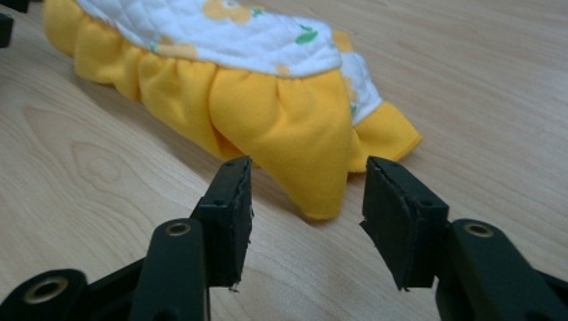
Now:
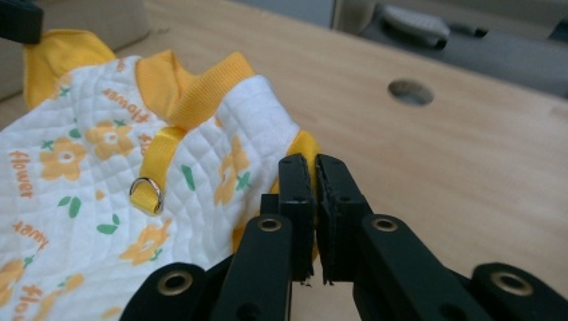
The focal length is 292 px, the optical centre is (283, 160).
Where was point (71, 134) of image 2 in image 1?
out of view
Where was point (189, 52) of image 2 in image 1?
out of view
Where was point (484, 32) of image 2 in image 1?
out of view
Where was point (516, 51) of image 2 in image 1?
out of view
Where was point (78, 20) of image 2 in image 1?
out of view
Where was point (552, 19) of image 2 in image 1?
out of view
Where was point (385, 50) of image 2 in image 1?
out of view
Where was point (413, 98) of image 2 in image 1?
out of view
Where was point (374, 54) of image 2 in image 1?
out of view
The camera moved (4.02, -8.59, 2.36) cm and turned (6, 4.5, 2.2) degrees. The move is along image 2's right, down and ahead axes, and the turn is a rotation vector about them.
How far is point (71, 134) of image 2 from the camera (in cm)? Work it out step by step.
Match in image 1: out of view, so can't triangulate
Depth by eye ≈ 18.6 cm
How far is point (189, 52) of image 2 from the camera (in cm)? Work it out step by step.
Match in image 1: out of view, so can't triangulate
Depth by eye ≈ 35.8 cm
